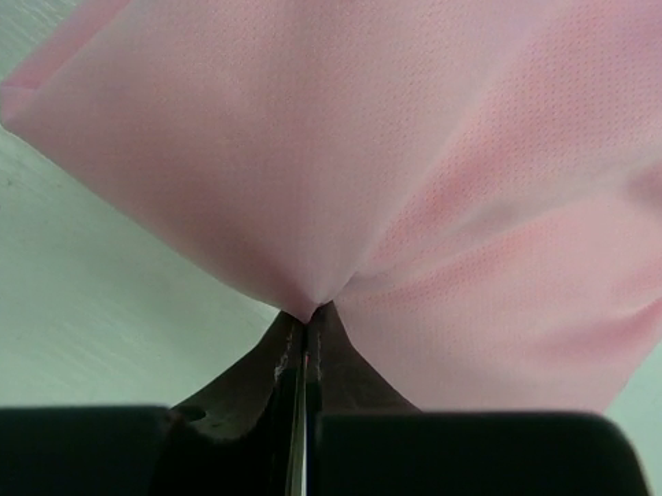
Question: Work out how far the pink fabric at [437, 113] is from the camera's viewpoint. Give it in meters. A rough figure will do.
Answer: 0.13 meters

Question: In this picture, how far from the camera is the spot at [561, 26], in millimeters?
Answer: 131 millimeters

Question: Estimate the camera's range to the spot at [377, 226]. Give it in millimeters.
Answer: 135 millimeters

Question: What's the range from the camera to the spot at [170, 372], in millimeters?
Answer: 182 millimeters

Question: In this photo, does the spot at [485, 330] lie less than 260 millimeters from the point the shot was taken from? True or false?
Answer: True

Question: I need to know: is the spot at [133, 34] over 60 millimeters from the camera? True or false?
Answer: True

